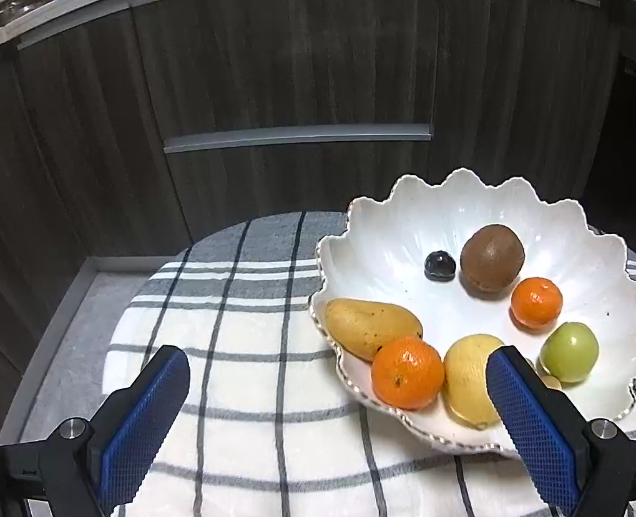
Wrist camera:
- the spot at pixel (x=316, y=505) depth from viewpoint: 21.8 centimetres
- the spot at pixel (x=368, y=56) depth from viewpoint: 65.2 centimetres
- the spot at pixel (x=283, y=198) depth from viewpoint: 88.1 centimetres
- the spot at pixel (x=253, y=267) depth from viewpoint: 39.3 centimetres
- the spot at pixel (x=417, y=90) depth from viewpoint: 69.3 centimetres
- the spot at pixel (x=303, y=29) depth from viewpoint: 62.0 centimetres
